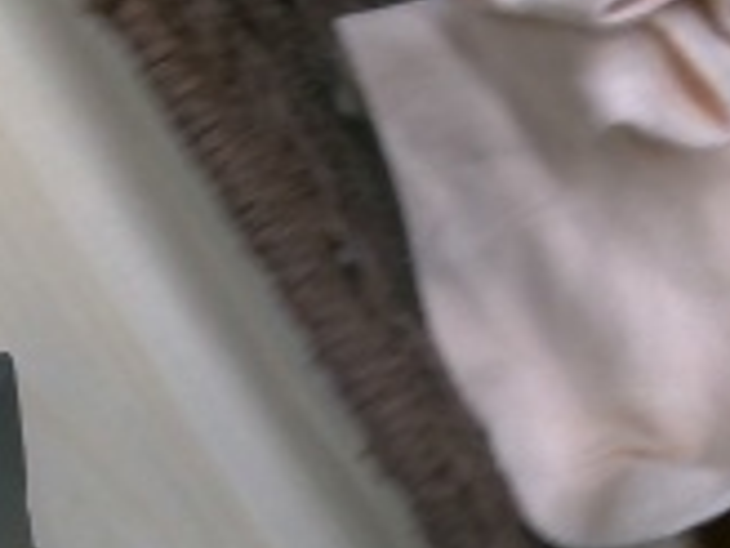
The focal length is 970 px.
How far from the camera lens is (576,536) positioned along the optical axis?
182 millimetres

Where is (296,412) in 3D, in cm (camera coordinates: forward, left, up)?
(24.6, 1.8, -3.6)

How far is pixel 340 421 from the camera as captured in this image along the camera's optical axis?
0.245 meters

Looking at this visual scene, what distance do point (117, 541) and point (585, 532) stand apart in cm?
12.4

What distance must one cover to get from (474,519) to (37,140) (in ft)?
0.572

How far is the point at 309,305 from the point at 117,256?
0.129 meters

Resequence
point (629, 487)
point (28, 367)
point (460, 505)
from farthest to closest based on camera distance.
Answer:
point (28, 367), point (629, 487), point (460, 505)

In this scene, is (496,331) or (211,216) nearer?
(496,331)

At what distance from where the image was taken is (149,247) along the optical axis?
25.3 centimetres

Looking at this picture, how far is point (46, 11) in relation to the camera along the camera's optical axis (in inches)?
10.32

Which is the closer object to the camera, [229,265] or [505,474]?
[505,474]

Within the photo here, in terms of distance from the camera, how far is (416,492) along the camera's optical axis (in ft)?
0.439

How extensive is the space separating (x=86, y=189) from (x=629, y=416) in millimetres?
149

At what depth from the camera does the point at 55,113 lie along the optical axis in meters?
0.259

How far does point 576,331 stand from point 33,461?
0.465 feet

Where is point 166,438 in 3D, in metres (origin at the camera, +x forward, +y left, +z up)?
(0.247, 0.051, -0.043)

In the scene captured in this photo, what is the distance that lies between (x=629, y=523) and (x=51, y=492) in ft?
0.485

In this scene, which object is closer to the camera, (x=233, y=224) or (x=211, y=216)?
(x=233, y=224)

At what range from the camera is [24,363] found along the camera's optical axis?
251 mm

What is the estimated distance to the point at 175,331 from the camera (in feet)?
0.820

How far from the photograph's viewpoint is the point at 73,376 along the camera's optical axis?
25.0cm

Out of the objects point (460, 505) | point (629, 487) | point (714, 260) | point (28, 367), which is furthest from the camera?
point (28, 367)

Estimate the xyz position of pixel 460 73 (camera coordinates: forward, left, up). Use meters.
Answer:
(0.219, -0.021, 0.044)
